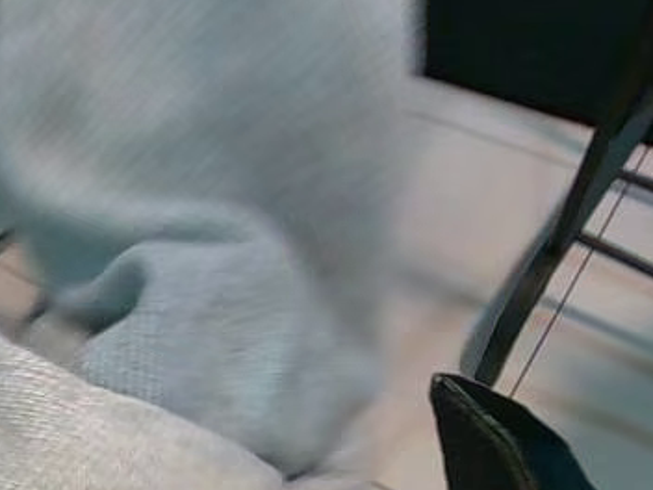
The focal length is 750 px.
I need to know: is pixel 542,344 over 700mm from the camera?
Answer: Yes
please estimate depth for pixel 592,205
Answer in millimetres.
Answer: 860
Could you estimate how far pixel 633,309 is from the camera (millimetres)?
Answer: 952
Tell me the distance from the viewpoint to pixel 546,335. Answer in millimetres.
Answer: 929
